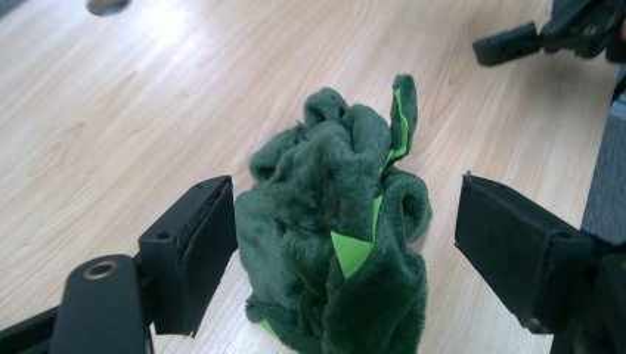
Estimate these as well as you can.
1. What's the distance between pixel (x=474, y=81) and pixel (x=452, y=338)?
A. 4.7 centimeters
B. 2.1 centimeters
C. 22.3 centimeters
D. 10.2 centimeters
C. 22.3 centimeters
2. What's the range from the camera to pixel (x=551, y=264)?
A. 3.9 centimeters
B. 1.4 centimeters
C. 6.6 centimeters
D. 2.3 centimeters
C. 6.6 centimeters
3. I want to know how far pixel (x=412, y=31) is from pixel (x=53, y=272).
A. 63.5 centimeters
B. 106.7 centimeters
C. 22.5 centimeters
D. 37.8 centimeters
D. 37.8 centimeters
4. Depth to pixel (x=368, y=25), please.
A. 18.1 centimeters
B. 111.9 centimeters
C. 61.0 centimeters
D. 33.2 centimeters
D. 33.2 centimeters
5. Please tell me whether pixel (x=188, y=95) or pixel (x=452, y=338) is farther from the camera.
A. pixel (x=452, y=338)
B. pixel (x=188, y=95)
B. pixel (x=188, y=95)
